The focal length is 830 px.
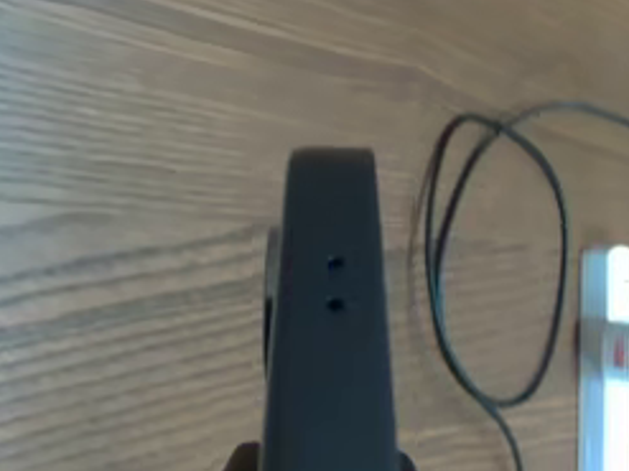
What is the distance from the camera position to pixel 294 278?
0.10 meters

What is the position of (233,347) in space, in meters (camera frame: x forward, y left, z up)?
(0.401, 0.039, -0.053)

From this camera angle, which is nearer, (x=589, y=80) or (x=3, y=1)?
(x=3, y=1)

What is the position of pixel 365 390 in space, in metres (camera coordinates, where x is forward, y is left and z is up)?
(0.084, -0.005, -0.016)

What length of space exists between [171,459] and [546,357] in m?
0.35

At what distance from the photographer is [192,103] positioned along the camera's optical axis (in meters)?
0.38

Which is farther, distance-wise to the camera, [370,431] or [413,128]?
[413,128]

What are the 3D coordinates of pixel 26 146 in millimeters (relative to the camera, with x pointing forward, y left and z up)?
(321, 111, 35)

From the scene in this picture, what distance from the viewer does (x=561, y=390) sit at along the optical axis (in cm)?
65.3

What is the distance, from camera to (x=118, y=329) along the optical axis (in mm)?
353

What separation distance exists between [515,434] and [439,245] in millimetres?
172

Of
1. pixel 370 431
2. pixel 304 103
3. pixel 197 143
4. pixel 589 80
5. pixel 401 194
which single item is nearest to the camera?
pixel 370 431

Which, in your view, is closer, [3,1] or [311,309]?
[311,309]

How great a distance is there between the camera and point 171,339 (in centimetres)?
37.4

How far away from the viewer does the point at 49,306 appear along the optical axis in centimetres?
32.9

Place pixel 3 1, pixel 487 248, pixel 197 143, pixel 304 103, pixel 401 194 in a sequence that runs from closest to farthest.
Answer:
pixel 3 1 < pixel 197 143 < pixel 304 103 < pixel 401 194 < pixel 487 248

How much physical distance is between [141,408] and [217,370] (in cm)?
4.4

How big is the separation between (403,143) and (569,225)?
22.5 centimetres

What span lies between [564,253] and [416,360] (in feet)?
0.67

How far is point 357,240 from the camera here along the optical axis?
0.334 feet

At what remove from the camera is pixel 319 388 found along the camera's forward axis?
0.277ft

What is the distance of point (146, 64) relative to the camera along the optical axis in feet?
1.18

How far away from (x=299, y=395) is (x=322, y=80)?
37.1cm
